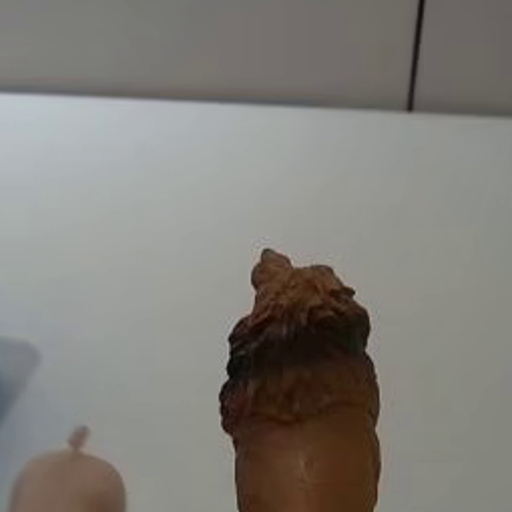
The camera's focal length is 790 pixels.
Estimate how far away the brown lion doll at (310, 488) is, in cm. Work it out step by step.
Actual size ~ 2.7 cm
Edges: (237, 491), (376, 487)
Apparent size = sqrt((376 - 237)**2 + (491 - 487)**2) = 139 px
Depth = focal length * actual size / apparent size = 790 * 2.7 / 139 = 15.3 cm
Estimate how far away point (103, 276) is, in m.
0.374
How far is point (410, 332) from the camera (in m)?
0.345
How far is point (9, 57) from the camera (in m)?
0.534
